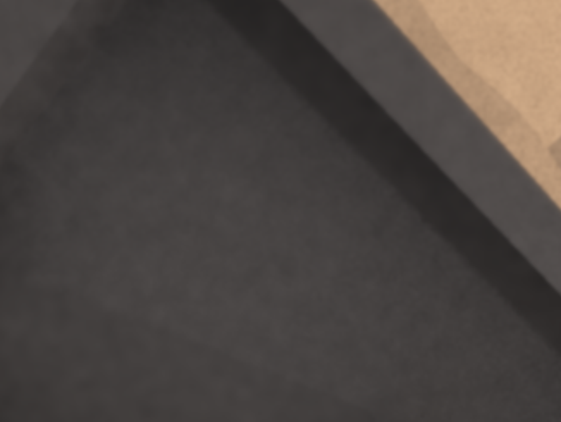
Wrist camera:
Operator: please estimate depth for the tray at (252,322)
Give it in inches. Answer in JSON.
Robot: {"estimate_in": 3.5}
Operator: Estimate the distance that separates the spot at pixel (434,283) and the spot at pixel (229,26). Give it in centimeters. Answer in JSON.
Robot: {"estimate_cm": 4.0}
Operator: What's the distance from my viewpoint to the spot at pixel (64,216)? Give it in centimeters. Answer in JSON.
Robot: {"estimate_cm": 8.5}
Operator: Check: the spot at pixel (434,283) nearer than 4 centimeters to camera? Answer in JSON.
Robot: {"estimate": false}
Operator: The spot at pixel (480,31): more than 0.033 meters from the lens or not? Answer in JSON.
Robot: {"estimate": true}
